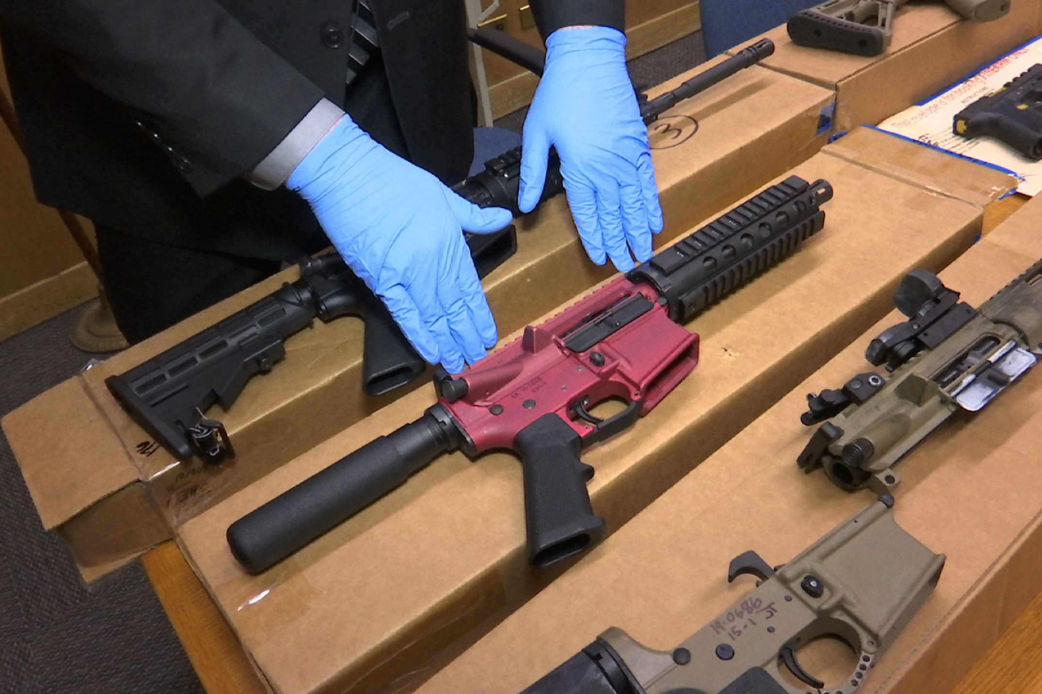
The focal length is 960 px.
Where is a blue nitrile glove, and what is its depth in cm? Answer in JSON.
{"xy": [404, 240], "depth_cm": 80.6}
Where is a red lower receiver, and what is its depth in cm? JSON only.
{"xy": [576, 370], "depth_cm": 76.8}
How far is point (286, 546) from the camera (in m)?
0.69
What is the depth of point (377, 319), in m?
0.84
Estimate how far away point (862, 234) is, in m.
0.88
